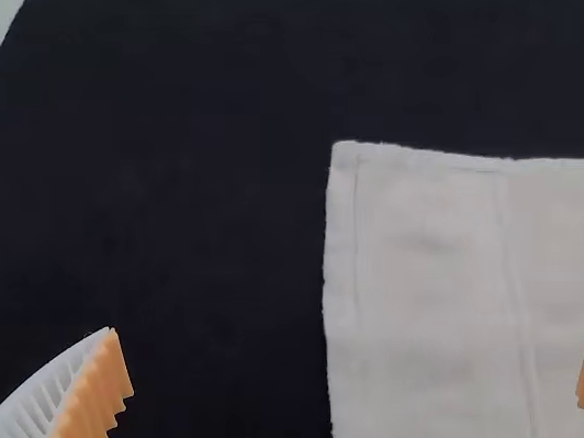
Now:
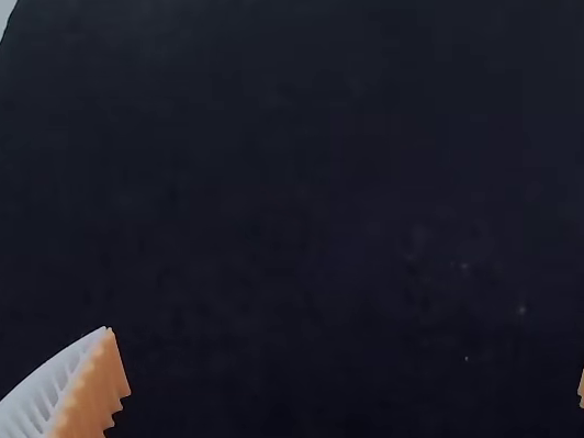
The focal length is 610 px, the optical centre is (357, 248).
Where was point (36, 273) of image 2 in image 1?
[24, 243]
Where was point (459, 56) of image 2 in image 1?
[509, 83]
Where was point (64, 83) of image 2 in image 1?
[90, 31]
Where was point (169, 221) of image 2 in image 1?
[168, 214]
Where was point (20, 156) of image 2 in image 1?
[30, 106]
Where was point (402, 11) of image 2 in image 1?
[459, 19]
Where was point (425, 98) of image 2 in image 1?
[463, 125]
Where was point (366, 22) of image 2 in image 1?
[419, 24]
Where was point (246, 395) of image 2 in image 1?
[213, 422]
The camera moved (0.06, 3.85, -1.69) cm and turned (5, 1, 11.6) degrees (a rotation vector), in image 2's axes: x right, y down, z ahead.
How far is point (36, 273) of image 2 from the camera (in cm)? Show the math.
Match in image 1: (24, 243)
Lens distortion: too large to triangulate
Depth by eye ≈ 25.8 cm
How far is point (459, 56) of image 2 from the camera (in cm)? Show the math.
Match in image 1: (509, 83)
Lens distortion: too large to triangulate
Depth by eye ≈ 36.3 cm
